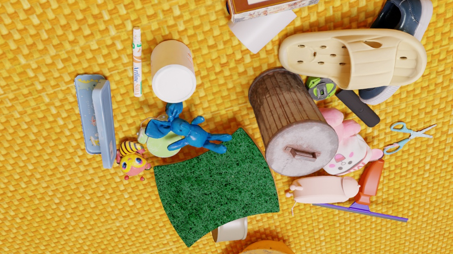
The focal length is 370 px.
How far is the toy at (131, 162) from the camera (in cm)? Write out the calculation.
Edges: (122, 141), (138, 174)
Physical size across the line of sight ≈ 8.4 cm
Apparent size = √((138 − 122)² + (174 − 141)²) = 37 px
Distance from the camera = focal length × physical size / apparent size = 370 × 8.4 / 37 = 84.0 cm
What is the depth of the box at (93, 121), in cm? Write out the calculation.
Edges: (90, 74), (105, 168)
Physical size across the line of sight ≈ 20.2 cm
Apparent size = √((105 − 90)² + (168 − 74)²) = 95 px
Distance from the camera = focal length × physical size / apparent size = 370 × 20.2 / 95 = 78.7 cm
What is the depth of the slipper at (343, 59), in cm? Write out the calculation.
Edges: (280, 63), (426, 55)
Physical size across the line of sight ≈ 27.0 cm
Apparent size = √((426 − 280)² + (63 − 55)²) = 146 px
Distance from the camera = focal length × physical size / apparent size = 370 × 27.0 / 146 = 68.4 cm
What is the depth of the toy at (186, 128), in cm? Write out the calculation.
Edges: (165, 110), (226, 151)
Physical size across the line of sight ≈ 15.3 cm
Apparent size = √((226 − 165)² + (151 − 110)²) = 73 px
Distance from the camera = focal length × physical size / apparent size = 370 × 15.3 / 73 = 77.5 cm
